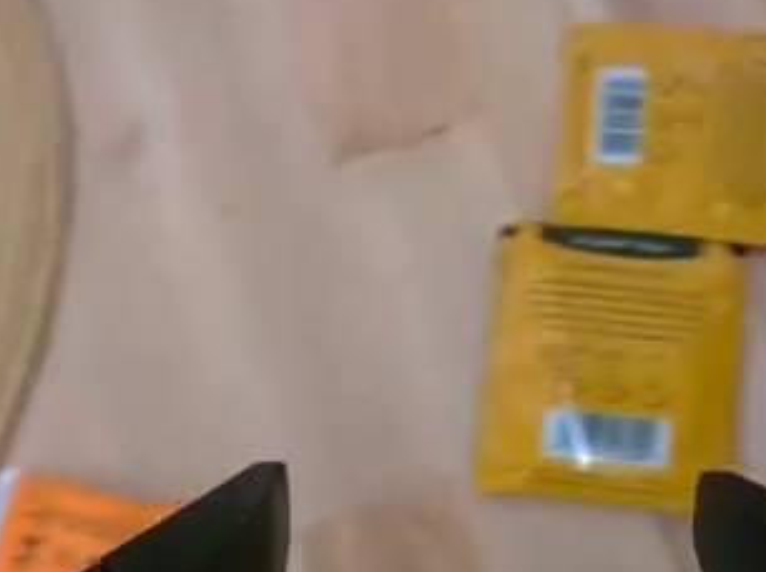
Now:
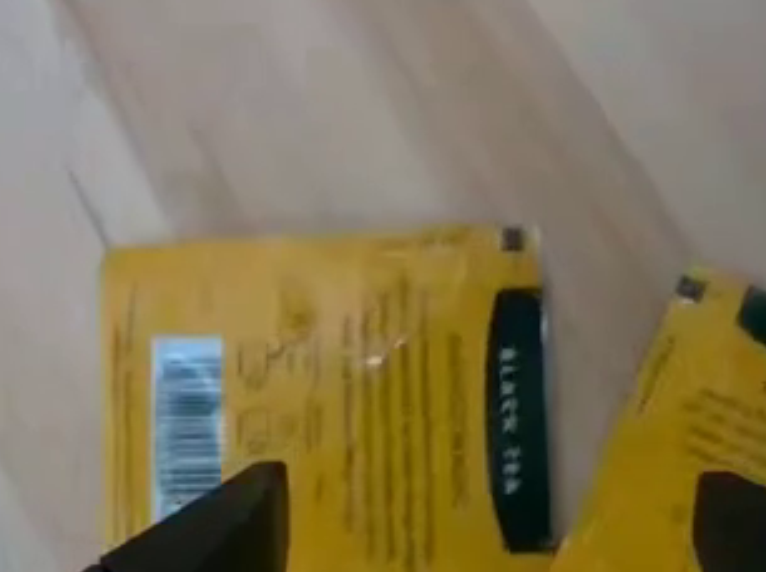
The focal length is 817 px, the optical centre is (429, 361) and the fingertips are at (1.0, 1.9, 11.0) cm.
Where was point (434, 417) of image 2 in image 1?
out of view
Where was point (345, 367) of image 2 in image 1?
[717, 94]
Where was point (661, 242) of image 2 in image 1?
out of view
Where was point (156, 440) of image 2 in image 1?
[599, 117]
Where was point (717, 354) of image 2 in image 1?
out of view
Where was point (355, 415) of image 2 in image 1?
[722, 120]
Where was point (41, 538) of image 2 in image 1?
[507, 176]
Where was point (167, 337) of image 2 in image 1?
[608, 66]
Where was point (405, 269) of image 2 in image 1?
[754, 51]
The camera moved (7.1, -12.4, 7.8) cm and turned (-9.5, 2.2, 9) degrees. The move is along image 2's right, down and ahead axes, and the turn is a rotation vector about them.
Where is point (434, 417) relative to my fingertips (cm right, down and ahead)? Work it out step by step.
Same point in image 1: out of view, so can't triangulate
Depth ~ 13.7 cm
Right of the camera = (x - centre x) * depth / focal length = (434 - 429) * 13.7 / 817 = 0.1 cm
Down from the camera = (y - centre y) * depth / focal length = (417 - 361) * 13.7 / 817 = 0.9 cm
From the fingertips = (right, down, depth) - fingertips = (0.1, 0.9, 13.7) - (1.0, 1.9, 11.0) = (-0.9, -1.0, 2.7) cm
Between the fingers? no
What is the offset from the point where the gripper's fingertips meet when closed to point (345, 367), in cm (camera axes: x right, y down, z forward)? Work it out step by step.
Same point in image 1: (717, 94)
Lens distortion: small
Without the rotation = (717, 94) rotated by (9.5, -2.2, -9) degrees = (644, -105)
Shift in y = -105 - 367 = -472 px
Pixels from centre = -105 - 361 = -466 px
Depth = (focal length * move down - pixels from centre * move ahead) / shift = (817 * (-12.4) - (-466) * 7.8) / (-472) = (-10130.8 - (-3634.8)) / (-472) = -6496 / (-472) = 13.8 cm
Right of the camera = (x - centre x) * depth / focal length = (345 - 429) * 13.8 / 817 = -1.4 cm
Down from the camera = (y - centre y) * depth / focal length = (367 - 361) * 13.8 / 817 = 0.1 cm
From the fingertips = (right, down, depth) - fingertips = (-1.4, 0.1, 13.8) - (1.0, 1.9, 11.0) = (-2.4, -1.8, 2.8) cm
Between the fingers? no
